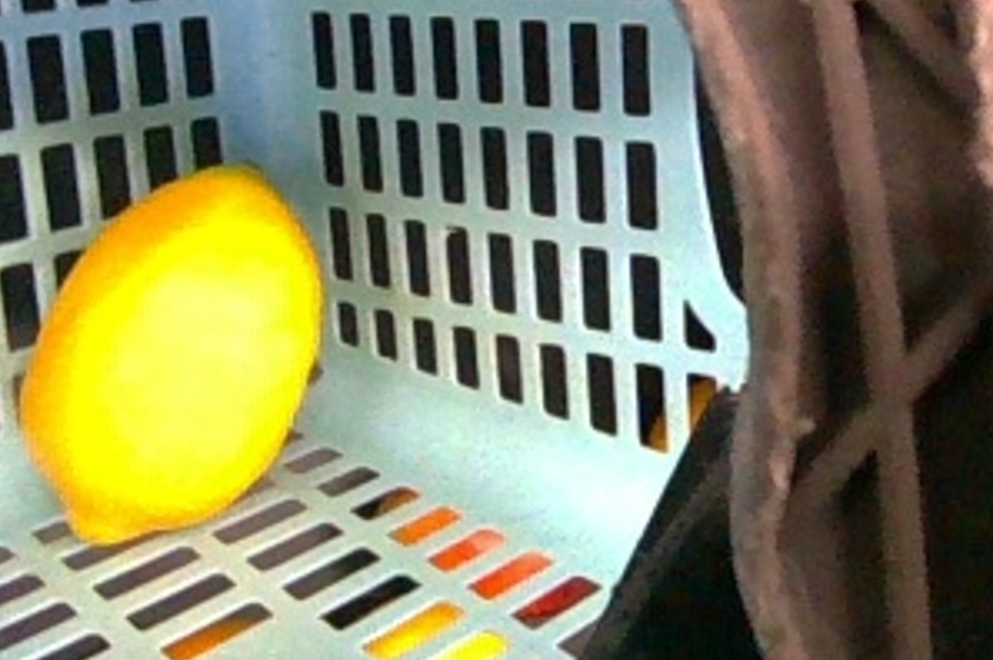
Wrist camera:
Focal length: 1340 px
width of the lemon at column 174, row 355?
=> 5.7cm
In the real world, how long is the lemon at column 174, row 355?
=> 8.9cm
